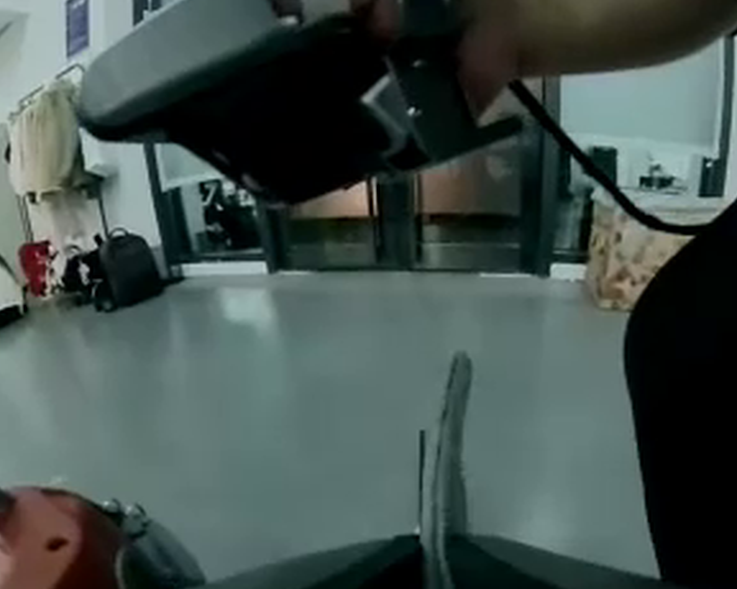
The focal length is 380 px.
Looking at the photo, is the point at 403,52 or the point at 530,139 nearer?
the point at 403,52

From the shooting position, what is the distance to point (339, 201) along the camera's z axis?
229.5 cm

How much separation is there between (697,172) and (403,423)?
6.544ft

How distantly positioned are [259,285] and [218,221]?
2.490 feet

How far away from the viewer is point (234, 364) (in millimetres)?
1408

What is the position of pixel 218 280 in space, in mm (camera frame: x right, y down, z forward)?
(-991, -105, 2548)

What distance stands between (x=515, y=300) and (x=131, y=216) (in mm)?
2548

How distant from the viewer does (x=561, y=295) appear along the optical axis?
1.68 meters

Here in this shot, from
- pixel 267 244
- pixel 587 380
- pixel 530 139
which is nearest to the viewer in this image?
pixel 587 380

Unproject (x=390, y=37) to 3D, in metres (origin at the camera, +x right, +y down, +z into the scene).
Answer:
(0.006, -0.110, 0.153)

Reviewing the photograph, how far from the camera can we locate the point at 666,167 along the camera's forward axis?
1.64 metres

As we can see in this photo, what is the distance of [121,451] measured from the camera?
95.2cm

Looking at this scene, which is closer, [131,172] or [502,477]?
[502,477]

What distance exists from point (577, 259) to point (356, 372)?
137.1 cm

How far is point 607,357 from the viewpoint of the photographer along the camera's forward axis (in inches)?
44.38

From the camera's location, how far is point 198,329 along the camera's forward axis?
1784 millimetres

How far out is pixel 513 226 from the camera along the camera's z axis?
1985mm

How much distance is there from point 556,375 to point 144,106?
1.21 meters

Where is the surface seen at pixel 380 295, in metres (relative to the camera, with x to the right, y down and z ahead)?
(0.055, 0.005, 1.926)

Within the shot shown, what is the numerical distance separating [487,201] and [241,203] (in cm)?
160.0

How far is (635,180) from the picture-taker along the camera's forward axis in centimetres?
172.5

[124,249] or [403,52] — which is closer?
[403,52]

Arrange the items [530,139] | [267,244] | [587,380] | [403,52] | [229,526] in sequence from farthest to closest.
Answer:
[267,244] > [530,139] > [587,380] > [229,526] > [403,52]
